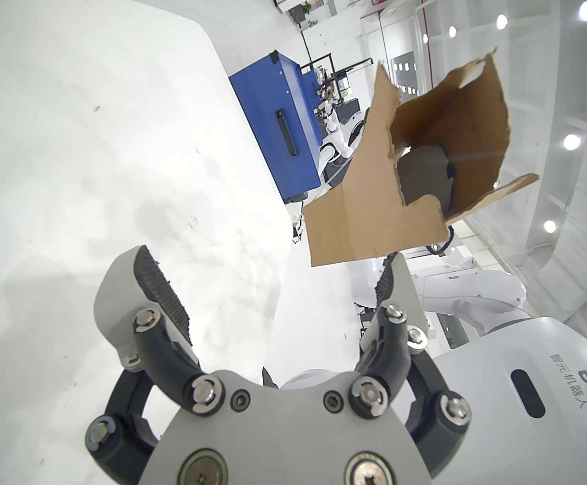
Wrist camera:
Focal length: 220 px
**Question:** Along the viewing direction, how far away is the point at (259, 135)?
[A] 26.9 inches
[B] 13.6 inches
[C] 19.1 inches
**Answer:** A

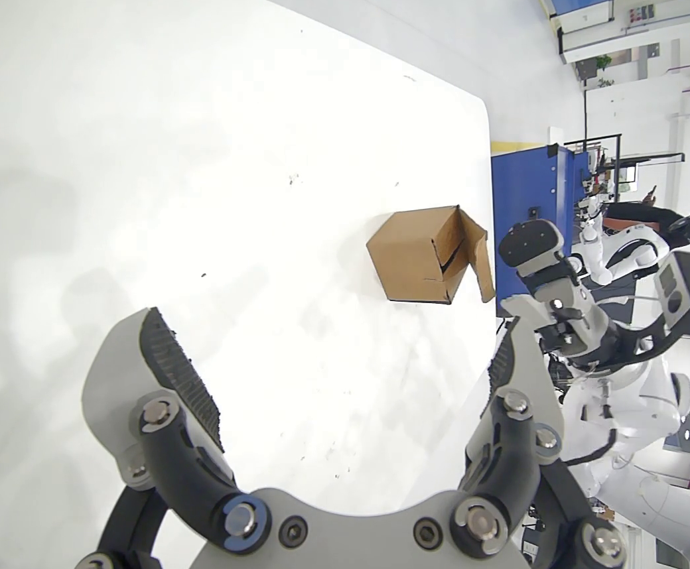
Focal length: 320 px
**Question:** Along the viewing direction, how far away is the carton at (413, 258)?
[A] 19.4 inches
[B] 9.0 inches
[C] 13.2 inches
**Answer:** C

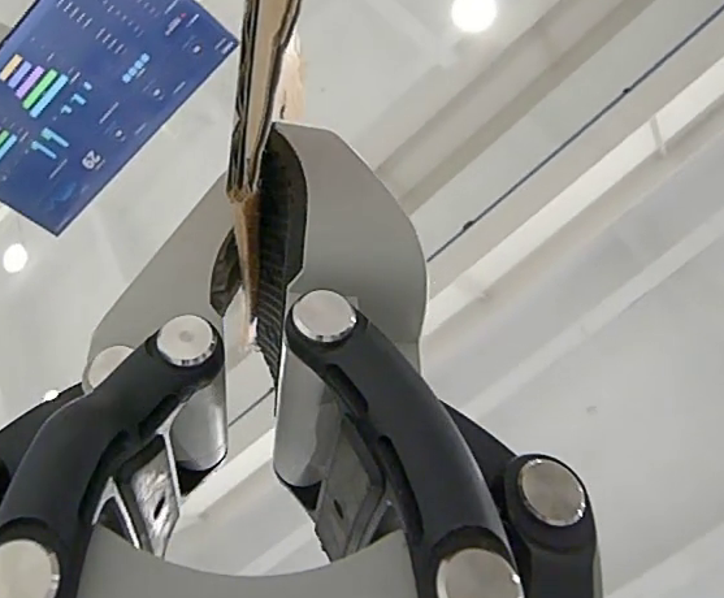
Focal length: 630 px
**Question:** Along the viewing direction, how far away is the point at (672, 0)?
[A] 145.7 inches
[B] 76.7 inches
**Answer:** A

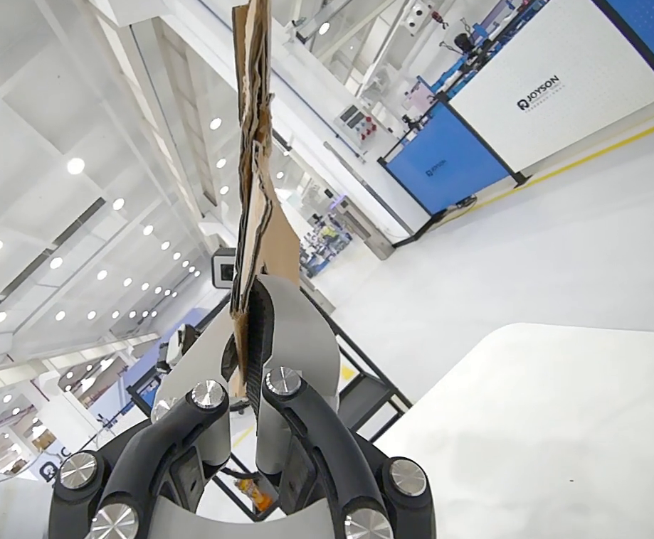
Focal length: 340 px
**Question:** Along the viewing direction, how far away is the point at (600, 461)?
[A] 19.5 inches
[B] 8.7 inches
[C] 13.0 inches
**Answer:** C

